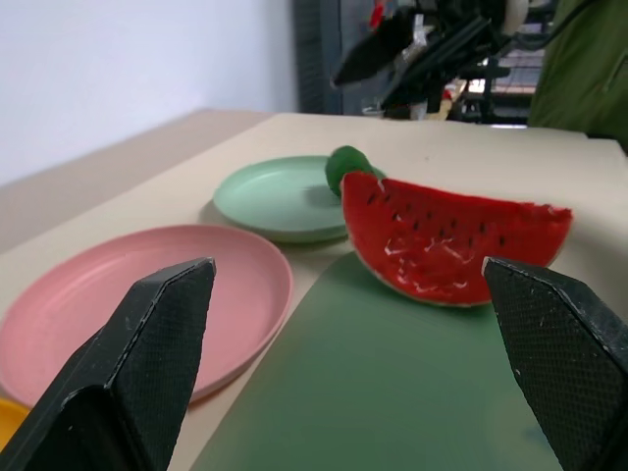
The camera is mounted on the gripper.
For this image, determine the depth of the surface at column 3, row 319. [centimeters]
Roughly 28.8 centimeters.
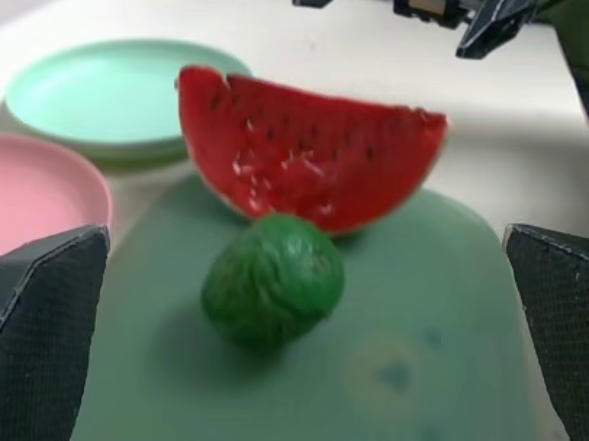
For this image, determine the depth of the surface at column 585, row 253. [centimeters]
Roughly 8.2 centimeters.
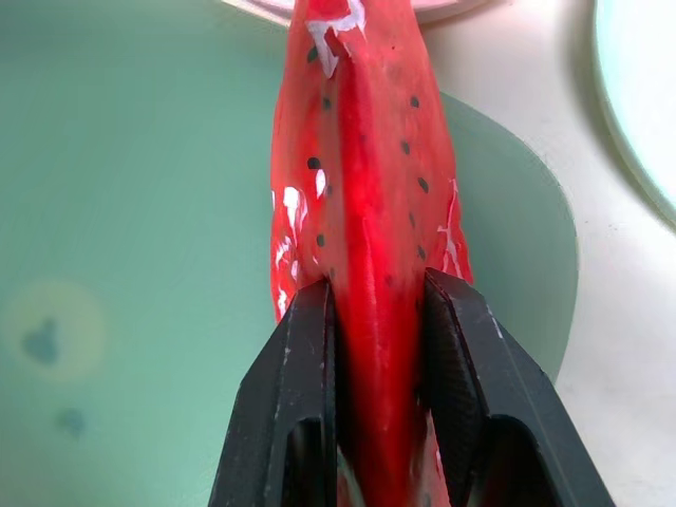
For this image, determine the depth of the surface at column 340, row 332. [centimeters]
Roughly 7.1 centimeters.
